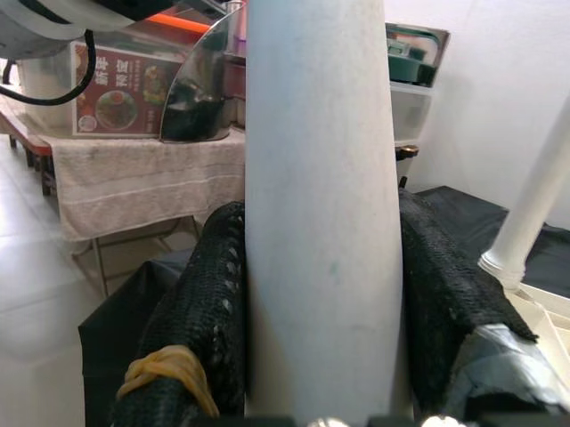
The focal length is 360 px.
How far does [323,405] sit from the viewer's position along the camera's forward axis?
0.203 feet

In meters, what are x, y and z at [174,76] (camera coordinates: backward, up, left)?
(-0.853, 0.320, 0.270)

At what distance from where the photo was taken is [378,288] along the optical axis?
0.06m

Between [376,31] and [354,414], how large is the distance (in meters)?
0.07

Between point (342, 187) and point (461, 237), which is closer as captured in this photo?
point (342, 187)

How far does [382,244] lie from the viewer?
0.214ft

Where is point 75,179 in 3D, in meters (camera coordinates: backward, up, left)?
(-0.778, 0.068, 0.464)

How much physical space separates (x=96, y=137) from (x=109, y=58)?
17.5 centimetres

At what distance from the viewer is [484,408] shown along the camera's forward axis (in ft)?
0.20

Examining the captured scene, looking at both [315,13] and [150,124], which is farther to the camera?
[150,124]

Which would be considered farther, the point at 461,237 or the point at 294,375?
the point at 461,237

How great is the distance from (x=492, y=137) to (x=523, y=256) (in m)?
0.54

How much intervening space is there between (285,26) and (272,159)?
25 millimetres

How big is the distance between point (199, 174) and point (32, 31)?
2.630 ft

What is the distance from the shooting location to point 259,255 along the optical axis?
0.223 feet

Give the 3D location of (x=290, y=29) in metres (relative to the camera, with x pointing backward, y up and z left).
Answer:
(-0.067, 0.034, -0.001)

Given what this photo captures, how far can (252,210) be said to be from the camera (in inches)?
2.79

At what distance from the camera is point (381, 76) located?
70mm

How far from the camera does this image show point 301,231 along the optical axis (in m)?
0.06

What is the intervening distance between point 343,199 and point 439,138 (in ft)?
3.26

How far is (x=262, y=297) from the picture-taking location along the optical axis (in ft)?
0.22
